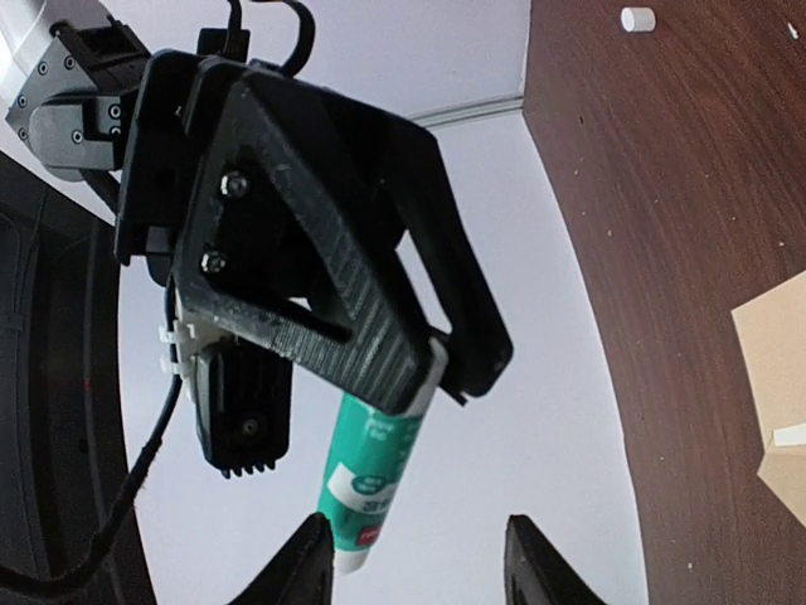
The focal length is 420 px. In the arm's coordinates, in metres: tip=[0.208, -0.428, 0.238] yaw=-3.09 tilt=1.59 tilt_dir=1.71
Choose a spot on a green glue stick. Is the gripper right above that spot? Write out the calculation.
Green glue stick: at (373, 441)
Going straight down, the gripper lands at: (418, 535)
Error right in the image ≈ -0.030 m
Error up in the image ≈ -0.004 m
Image right, in the arm's axes = (cos(yaw), sin(yaw)) = (cos(-3.09), sin(-3.09)) = (-0.999, -0.052)
Image up, in the arm's axes = (-sin(yaw), cos(yaw)) = (0.052, -0.999)
Move = error right · image right + error up · image up = -0.030 · (-0.999, -0.052) + (-0.004) · (0.052, -0.999) = (0.030, 0.006) m
Target = tip + move = (0.208, -0.428) + (0.030, 0.006) = (0.238, -0.422) m
Length of the move = √(0.030² + 0.006²) = 0.031 m
Lined up (within 0.02 m)? 0.031 ≥ 0.02, so no
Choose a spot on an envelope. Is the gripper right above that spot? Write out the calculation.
Envelope: at (771, 324)
Going straight down, the gripper lands at: (418, 535)
Error right in the image ≈ 0.070 m
Error up in the image ≈ -0.128 m (measured in the arm's xy plane; from this camera angle, the point appears above the landing spot)
Image right, in the arm's axes = (cos(yaw), sin(yaw)) = (cos(-3.09), sin(-3.09)) = (-0.999, -0.052)
Image up, in the arm's axes = (-sin(yaw), cos(yaw)) = (0.052, -0.999)
Move = error right · image right + error up · image up = 0.070 · (-0.999, -0.052) + (-0.128) · (0.052, -0.999) = (-0.077, 0.124) m
Target = tip + move = (0.208, -0.428) + (-0.077, 0.124) = (0.131, -0.304) m
Length of the move = √((-0.077)² + 0.124²) = 0.146 m
Lined up (within 0.02 m)? 0.146 ≥ 0.02, so no
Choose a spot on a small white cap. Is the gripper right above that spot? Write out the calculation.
Small white cap: at (636, 19)
Going straight down, the gripper lands at: (418, 535)
Error right in the image ≈ -0.128 m (measured in the arm's xy plane; from this camera angle, the point appears right of the landing spot)
Error up in the image ≈ -0.266 m (measured in the arm's xy plane; from this camera angle, the point appears above the landing spot)
Image right, in the arm's axes = (cos(yaw), sin(yaw)) = (cos(-3.09), sin(-3.09)) = (-0.999, -0.052)
Image up, in the arm's axes = (-sin(yaw), cos(yaw)) = (0.052, -0.999)
Move = error right · image right + error up · image up = -0.128 · (-0.999, -0.052) + (-0.266) · (0.052, -0.999) = (0.114, 0.272) m
Target = tip + move = (0.208, -0.428) + (0.114, 0.272) = (0.322, -0.156) m
Length of the move = √(0.114² + 0.272²) = 0.295 m
Lined up (within 0.02 m)? 0.295 ≥ 0.02, so no
